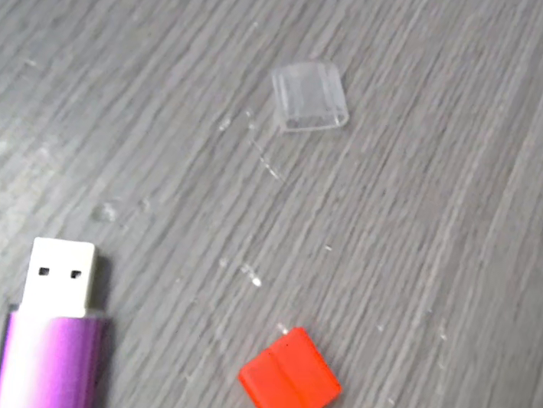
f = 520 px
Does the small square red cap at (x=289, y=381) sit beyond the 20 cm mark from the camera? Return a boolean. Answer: false
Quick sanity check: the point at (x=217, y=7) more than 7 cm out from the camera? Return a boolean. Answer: true
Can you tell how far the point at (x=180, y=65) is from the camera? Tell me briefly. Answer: Approximately 13.5 cm.
